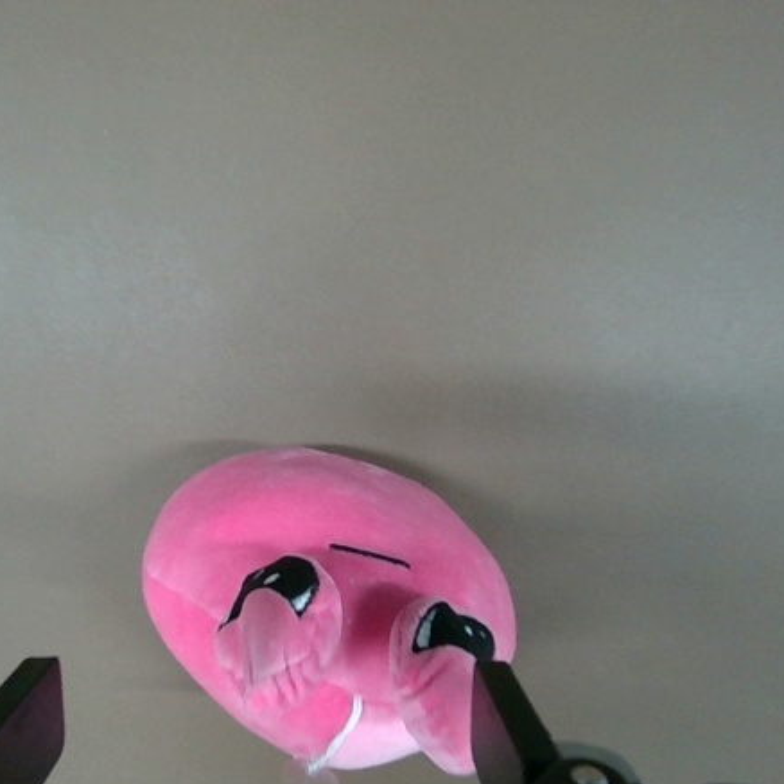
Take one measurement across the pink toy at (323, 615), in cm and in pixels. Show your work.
Real size ~ 13.3 cm
Endpoints: (279, 746), (375, 466)
Size in the image = sqrt((375 - 279)**2 + (746 - 466)**2) = 296 px
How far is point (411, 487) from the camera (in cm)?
33.8
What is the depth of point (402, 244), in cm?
39.4
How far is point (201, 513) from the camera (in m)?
0.319
